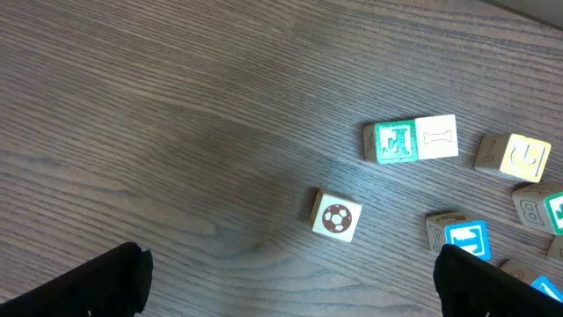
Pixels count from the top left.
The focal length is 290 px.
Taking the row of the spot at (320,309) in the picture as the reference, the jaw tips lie above it.
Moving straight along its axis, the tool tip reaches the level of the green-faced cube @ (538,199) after 0.11 m.
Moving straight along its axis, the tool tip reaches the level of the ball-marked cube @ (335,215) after 0.10 m.
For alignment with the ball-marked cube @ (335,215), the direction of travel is right.
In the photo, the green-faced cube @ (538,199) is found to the right of the gripper.
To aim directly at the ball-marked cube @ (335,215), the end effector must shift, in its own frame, down.
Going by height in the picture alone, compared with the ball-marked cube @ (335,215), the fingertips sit lower.
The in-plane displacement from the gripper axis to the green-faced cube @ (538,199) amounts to 0.19 m to the right and 0.05 m down.
